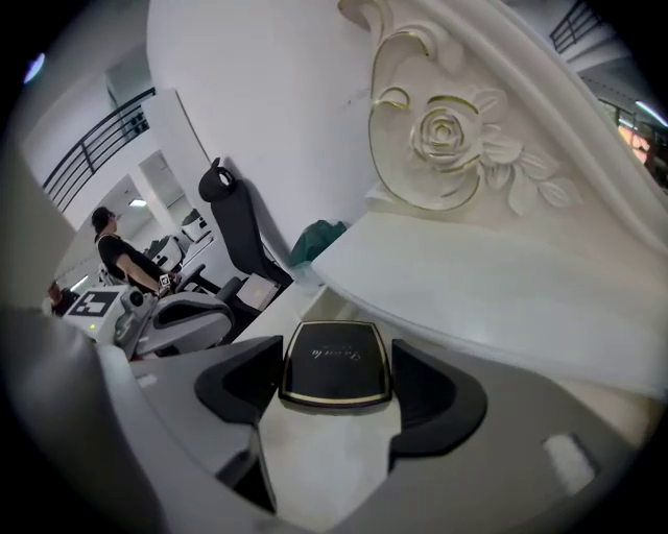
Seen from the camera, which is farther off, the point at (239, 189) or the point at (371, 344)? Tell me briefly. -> That's the point at (239, 189).
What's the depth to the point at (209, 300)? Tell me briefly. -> Approximately 5.6 inches.
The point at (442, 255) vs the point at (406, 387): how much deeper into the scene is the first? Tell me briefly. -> 2.2 inches, approximately.
